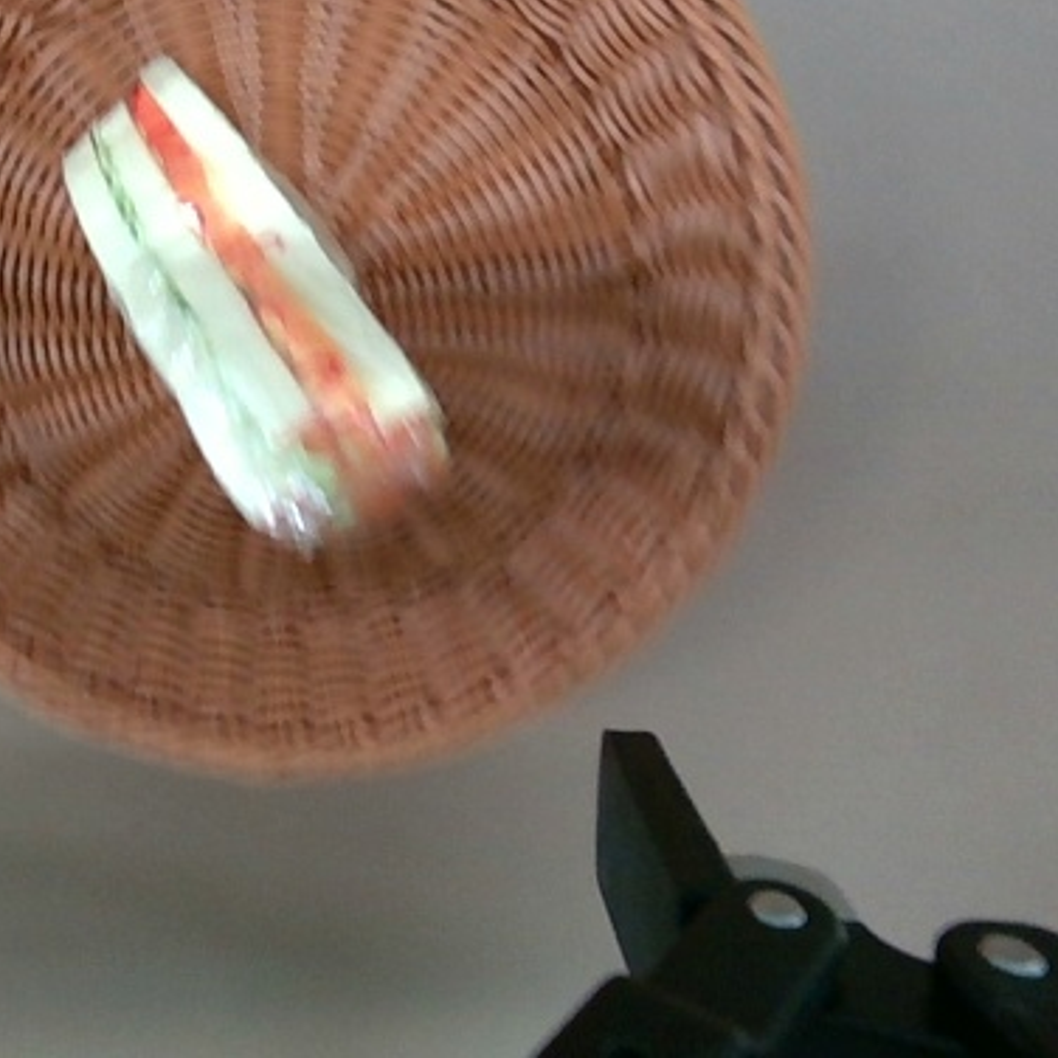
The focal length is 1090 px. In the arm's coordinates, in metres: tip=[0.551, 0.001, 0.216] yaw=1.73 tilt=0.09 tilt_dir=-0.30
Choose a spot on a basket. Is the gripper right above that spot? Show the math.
Basket: at (445, 9)
Spot straight below the gripper: (325, 545)
Offset right in the picture: about 0.029 m
Offset up in the picture: about 0.123 m
Picture right, in the arm's axes = (cos(yaw), sin(yaw)) = (cos(1.73), sin(1.73)) = (-0.159, 0.987)
Picture up, in the arm's axes = (-sin(yaw), cos(yaw)) = (-0.987, -0.159)
Move = offset right * picture right + offset up * picture up = 0.029 * (-0.159, 0.987) + 0.123 * (-0.987, -0.159) = (-0.126, 0.009) m
New position = tip + move = (0.551, 0.001) + (-0.126, 0.009) = (0.425, 0.010) m
Distance to move = sqrt((-0.126)^2 + 0.009^2) = 0.126 m
Lined up (within 0.02 m)? 0.126 >= 0.02, so no
